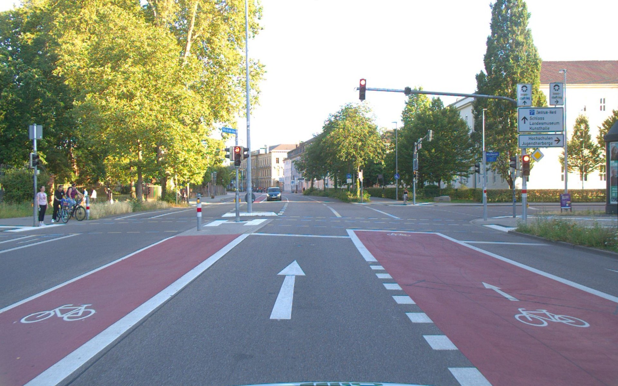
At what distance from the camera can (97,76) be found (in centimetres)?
4002

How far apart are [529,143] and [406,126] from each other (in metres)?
46.5

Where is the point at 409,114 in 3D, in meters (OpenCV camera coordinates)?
(12.33, -9.31, 66.95)

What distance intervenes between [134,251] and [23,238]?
26.2 feet

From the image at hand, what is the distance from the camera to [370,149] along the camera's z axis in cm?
5478

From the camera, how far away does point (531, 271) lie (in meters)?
10.3

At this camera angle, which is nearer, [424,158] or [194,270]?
[194,270]

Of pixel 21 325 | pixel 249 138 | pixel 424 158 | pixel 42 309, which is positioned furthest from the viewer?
pixel 424 158

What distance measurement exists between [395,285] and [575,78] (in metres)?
67.4

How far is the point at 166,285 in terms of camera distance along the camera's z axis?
8.23 metres

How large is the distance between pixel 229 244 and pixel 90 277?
15.8ft

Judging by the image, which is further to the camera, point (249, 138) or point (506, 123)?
point (506, 123)

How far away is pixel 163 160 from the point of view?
1965 inches

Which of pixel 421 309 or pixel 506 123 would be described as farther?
pixel 506 123

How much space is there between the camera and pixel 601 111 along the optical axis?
213 feet

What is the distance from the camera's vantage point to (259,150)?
5421 cm

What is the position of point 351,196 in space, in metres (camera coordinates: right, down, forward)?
(4.11, 0.68, 57.95)

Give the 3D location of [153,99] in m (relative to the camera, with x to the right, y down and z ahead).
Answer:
(-12.57, -6.74, 40.69)

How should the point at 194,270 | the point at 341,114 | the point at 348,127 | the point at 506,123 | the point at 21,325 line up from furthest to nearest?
the point at 341,114, the point at 348,127, the point at 506,123, the point at 194,270, the point at 21,325

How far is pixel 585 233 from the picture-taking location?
592 inches

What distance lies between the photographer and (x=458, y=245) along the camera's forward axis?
15016 millimetres

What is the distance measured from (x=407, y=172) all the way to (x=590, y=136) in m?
19.4

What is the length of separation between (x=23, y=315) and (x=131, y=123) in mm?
31437
